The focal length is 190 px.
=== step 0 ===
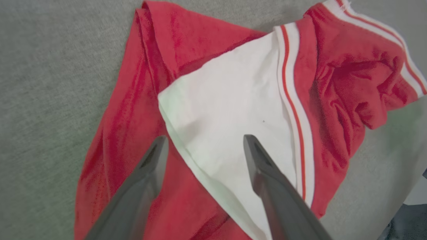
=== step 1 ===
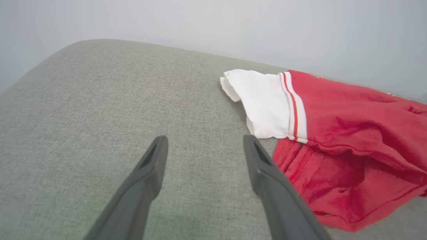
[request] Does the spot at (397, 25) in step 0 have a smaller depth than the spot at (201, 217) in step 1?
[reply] no
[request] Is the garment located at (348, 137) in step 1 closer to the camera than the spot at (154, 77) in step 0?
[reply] no
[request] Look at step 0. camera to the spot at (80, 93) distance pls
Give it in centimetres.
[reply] 14.8
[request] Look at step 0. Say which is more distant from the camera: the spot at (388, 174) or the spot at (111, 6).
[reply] spot at (388, 174)
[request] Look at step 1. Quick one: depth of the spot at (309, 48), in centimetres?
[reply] 50.2
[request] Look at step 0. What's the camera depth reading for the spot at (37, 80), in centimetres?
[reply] 14.0
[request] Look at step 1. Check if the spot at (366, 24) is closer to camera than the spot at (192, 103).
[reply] no
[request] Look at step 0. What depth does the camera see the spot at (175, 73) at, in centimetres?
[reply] 16.8
